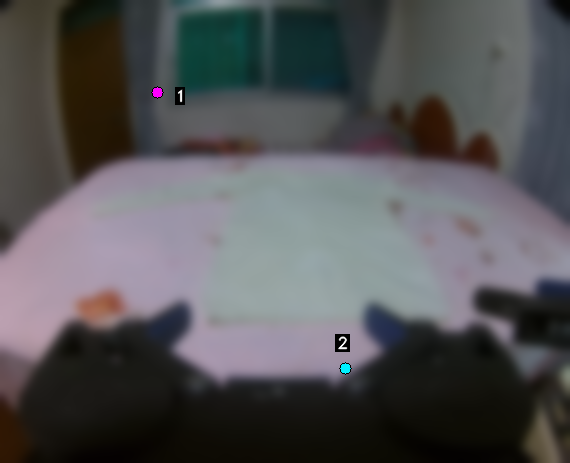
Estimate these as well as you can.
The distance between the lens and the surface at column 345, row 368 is 26 cm.
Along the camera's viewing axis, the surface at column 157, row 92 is 179 cm out.
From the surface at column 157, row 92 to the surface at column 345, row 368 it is 235 cm.
